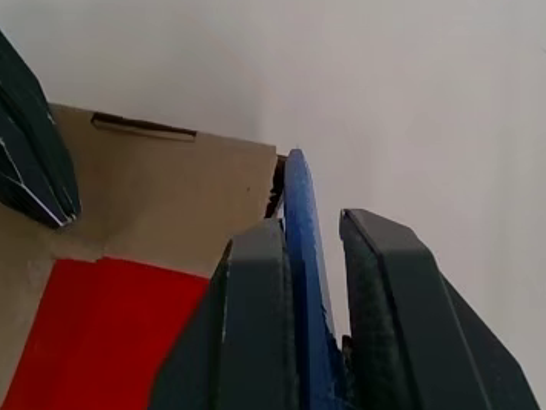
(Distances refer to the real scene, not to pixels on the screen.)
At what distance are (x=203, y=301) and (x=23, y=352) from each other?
10.1cm

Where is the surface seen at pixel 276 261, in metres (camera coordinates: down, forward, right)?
(0.007, 0.076, 0.000)

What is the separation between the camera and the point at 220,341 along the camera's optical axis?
0.219ft

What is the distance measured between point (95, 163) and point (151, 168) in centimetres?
1.6

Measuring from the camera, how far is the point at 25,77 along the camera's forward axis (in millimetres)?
170

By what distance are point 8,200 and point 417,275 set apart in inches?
5.00

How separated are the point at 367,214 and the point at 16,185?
0.343ft

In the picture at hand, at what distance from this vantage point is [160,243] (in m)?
0.170

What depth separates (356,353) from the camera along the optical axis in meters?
0.076

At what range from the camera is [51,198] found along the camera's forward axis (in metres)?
0.164

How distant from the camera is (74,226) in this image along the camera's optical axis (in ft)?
0.560

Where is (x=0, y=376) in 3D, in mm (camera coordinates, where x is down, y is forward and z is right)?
(42, 151, -67)

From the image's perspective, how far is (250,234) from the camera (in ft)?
0.286

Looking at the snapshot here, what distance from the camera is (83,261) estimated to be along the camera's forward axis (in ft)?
0.546

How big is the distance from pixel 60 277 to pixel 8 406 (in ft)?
0.112

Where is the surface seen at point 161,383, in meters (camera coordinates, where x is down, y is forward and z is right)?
(0.019, 0.065, -0.012)

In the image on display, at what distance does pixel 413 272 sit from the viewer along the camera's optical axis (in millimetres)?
74

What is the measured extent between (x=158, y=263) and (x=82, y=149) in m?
0.044
